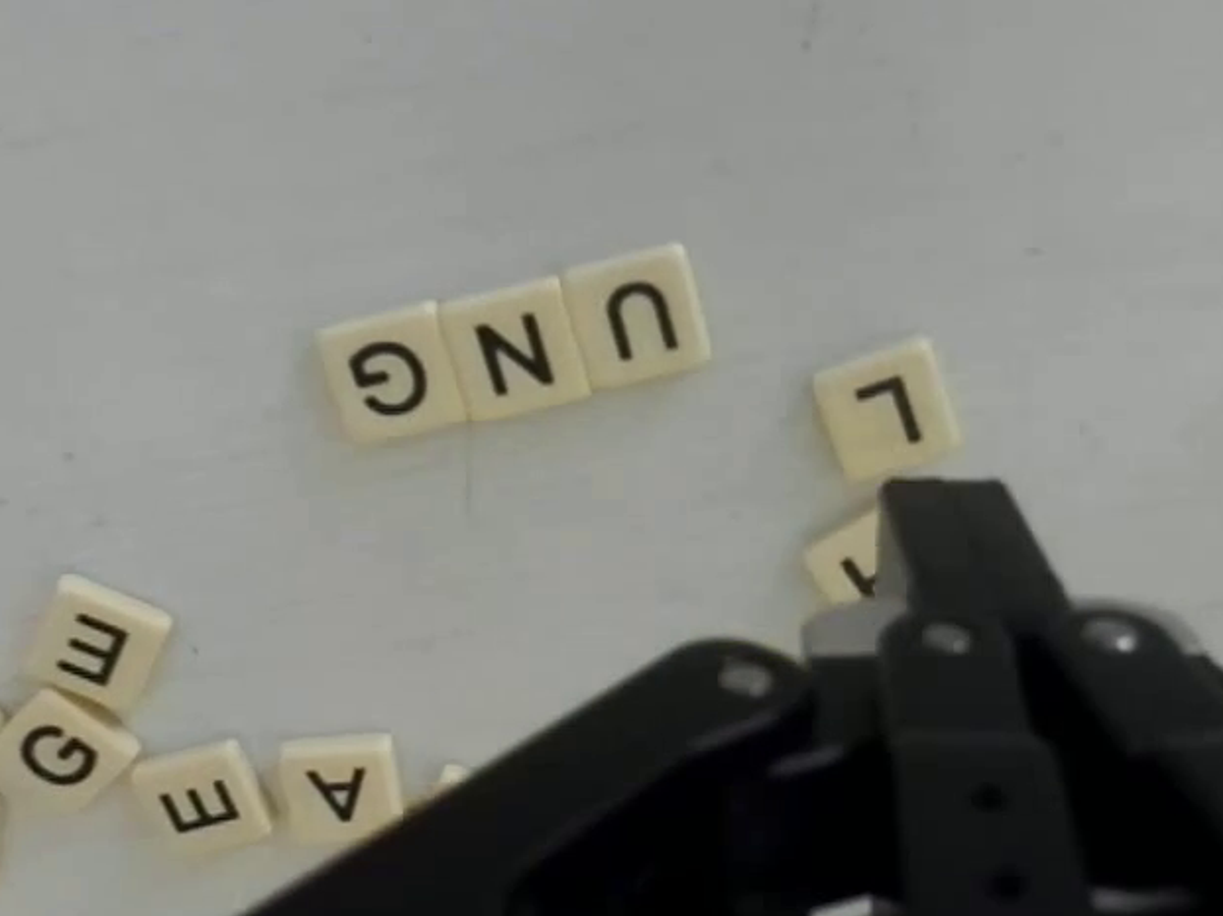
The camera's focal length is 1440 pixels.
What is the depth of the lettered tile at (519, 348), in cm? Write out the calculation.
Actual size ≈ 1.8 cm
Edges: (454, 365), (572, 336)
Apparent size = √((572 − 454)² + (365 − 336)²) = 122 px
Distance = focal length × actual size ÷ apparent size = 1440 × 1.8 ÷ 122 = 21.2 cm
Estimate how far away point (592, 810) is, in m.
0.103
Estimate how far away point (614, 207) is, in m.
0.209
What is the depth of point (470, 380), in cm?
21.6
